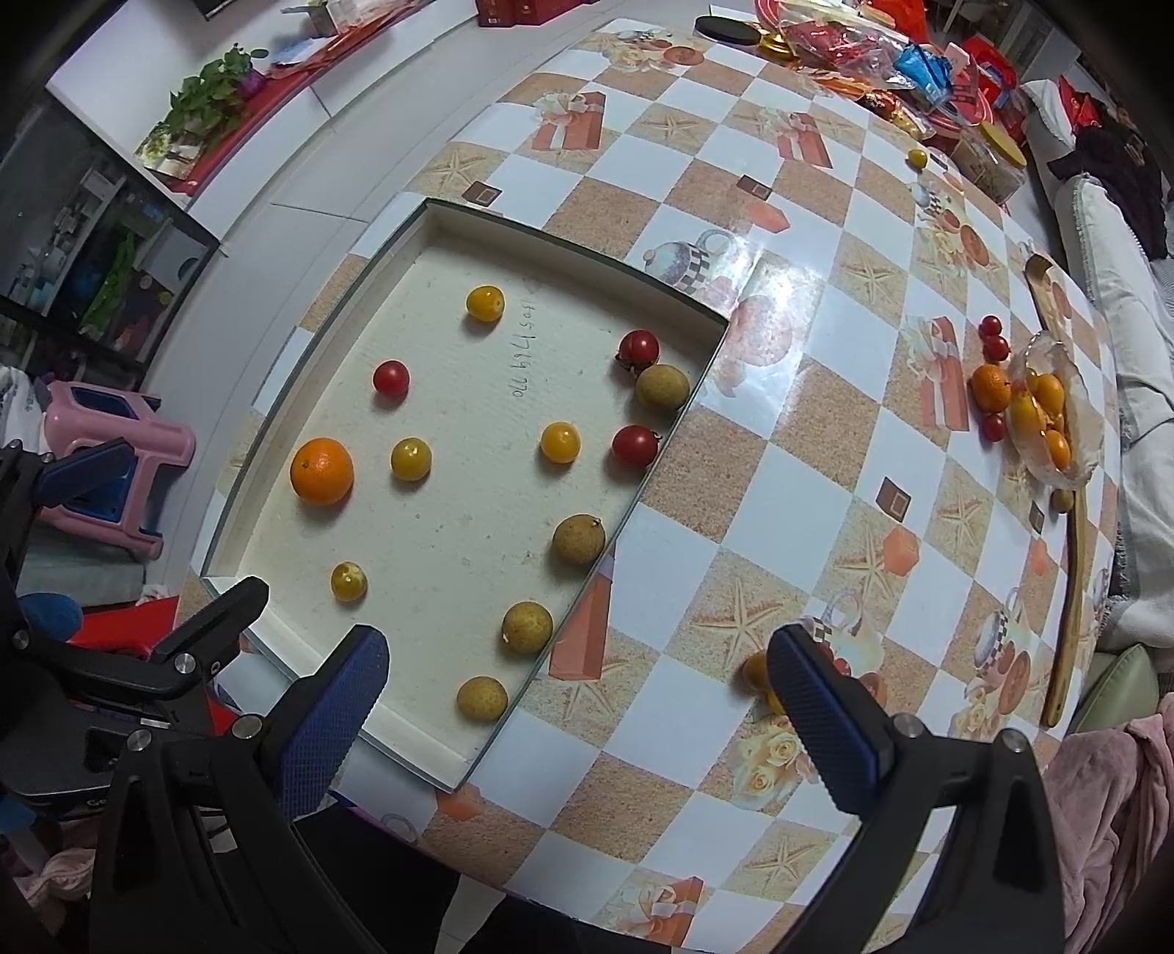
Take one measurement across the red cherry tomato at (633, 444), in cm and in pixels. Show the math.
Real span: about 2.3 cm
Edge pixels: (613, 438), (656, 452)
Span in pixels = sqrt((656 - 613)^2 + (452 - 438)^2) = 45 px
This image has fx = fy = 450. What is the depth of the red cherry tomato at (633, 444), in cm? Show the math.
Distance = focal length * real span / span in pixels = 450 * 2.3 / 45 = 23.0 cm
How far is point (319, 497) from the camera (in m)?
0.22
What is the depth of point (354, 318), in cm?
24.7
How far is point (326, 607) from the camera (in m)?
0.24
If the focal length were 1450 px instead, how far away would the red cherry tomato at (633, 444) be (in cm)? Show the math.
Distance = focal length * real span / span in pixels = 1450 * 2.3 / 45 = 74.1 cm
